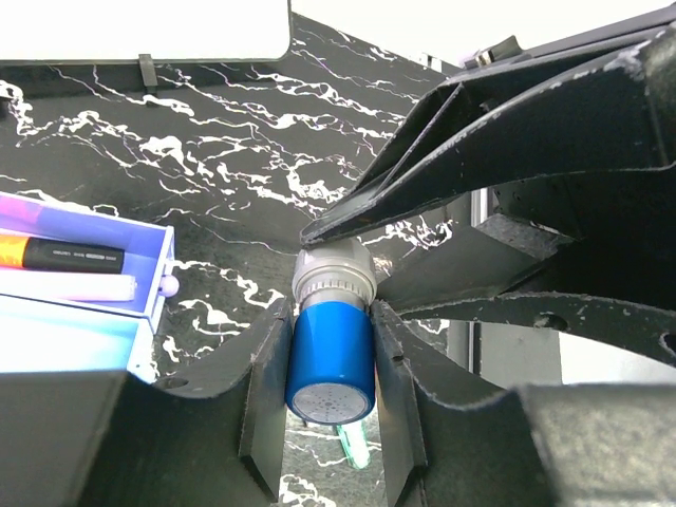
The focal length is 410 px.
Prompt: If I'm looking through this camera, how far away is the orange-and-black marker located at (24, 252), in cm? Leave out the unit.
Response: 33.5

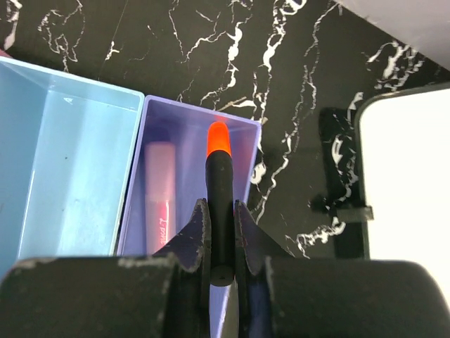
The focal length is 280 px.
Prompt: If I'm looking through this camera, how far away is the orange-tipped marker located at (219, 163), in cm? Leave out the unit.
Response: 15.8

